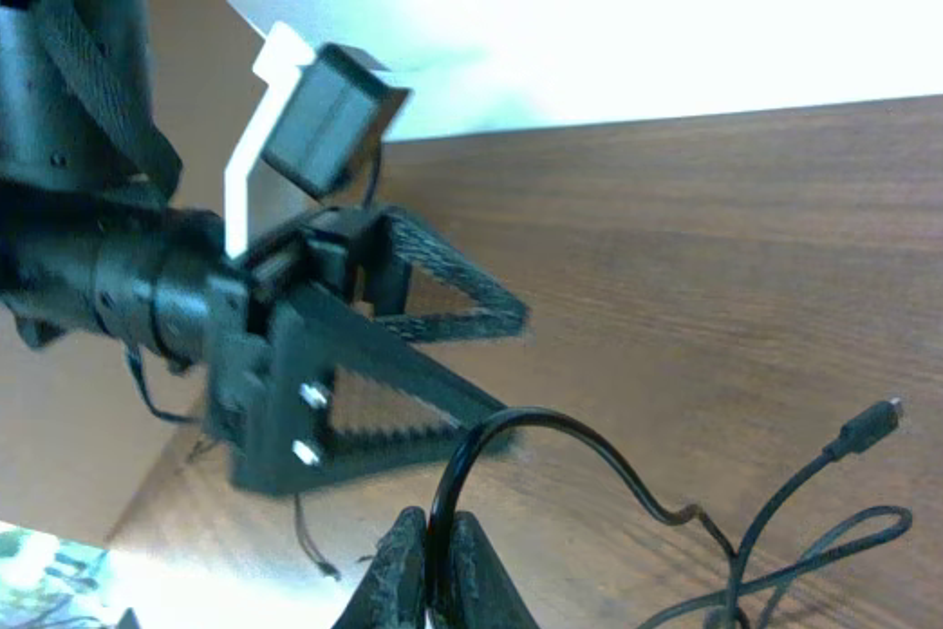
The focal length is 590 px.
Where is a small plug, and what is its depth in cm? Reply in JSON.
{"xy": [866, 431], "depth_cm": 36.4}
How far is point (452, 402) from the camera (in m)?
0.173
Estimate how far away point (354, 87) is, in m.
0.178
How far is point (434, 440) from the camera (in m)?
0.180
